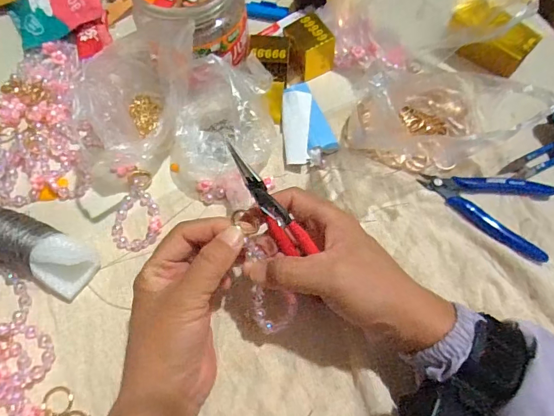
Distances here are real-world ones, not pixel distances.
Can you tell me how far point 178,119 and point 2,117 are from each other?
19.7cm

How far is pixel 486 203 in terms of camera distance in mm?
376

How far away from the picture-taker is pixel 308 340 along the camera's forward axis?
0.318 meters

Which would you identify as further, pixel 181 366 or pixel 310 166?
pixel 310 166

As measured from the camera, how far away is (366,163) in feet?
1.273

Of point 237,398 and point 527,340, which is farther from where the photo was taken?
point 237,398

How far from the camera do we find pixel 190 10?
358 mm

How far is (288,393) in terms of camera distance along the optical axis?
12.08 inches

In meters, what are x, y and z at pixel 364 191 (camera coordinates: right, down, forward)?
(0.083, -0.016, 0.379)

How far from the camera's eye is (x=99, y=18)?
464 mm

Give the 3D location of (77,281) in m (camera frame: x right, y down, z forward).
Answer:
(-0.170, 0.062, 0.340)

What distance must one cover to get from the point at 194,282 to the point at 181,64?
22.4 cm

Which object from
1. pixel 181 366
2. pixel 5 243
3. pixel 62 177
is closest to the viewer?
pixel 181 366

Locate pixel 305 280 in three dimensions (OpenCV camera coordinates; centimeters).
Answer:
(1.8, 4.6, 25.5)

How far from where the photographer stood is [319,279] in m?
0.253

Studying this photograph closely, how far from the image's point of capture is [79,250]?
32.7 centimetres

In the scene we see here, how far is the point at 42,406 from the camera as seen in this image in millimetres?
306

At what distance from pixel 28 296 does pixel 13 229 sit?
0.059 metres

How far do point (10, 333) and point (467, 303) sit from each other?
37.6cm

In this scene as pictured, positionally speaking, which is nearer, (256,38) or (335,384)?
(335,384)

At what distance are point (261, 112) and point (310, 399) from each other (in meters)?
0.245

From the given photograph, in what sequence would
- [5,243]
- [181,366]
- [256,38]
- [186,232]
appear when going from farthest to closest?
[256,38], [5,243], [186,232], [181,366]

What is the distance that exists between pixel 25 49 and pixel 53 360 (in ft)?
1.156
